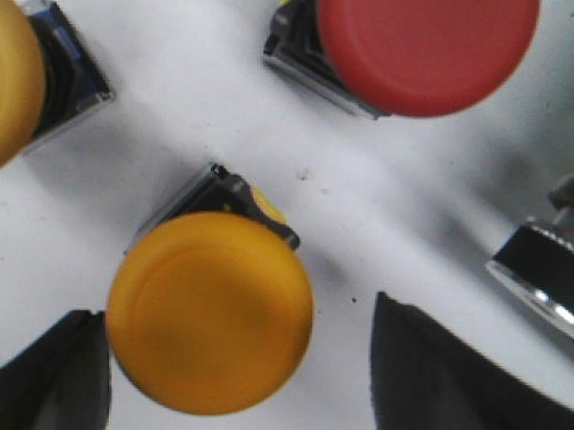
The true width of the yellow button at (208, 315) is 1.5 inches.
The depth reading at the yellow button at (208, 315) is 4.2 inches.
